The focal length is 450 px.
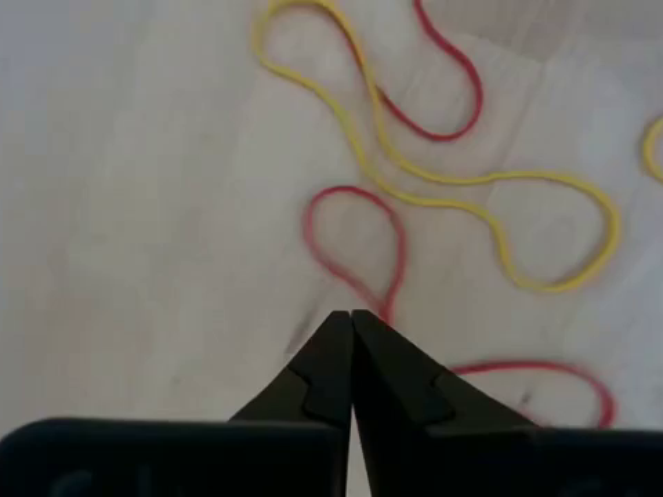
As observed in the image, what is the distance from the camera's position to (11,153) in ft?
0.552

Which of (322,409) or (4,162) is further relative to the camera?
(4,162)

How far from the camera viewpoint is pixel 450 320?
0.175 m

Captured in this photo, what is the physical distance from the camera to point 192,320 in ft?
0.570

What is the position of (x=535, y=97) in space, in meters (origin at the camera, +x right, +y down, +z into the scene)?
(0.074, -0.055, 0.169)

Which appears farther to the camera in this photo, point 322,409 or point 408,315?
point 408,315

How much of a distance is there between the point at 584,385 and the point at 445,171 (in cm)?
9.8

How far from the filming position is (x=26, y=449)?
0.033 m

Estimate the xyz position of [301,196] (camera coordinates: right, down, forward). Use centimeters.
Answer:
(-1.2, -2.0, 17.1)

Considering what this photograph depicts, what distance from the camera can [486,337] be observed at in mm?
175

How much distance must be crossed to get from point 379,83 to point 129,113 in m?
0.096

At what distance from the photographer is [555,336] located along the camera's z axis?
0.176 meters

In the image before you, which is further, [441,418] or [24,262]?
[24,262]

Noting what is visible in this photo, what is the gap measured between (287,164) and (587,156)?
11.0 cm

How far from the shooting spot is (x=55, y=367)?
0.174 meters

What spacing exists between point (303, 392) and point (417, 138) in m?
0.127

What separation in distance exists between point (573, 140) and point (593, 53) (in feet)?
0.102

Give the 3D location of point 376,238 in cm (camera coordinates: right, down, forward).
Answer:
(1.7, -0.4, 17.2)

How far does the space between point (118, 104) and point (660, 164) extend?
0.204m

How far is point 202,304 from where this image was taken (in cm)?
17.3

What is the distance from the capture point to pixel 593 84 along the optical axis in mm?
169
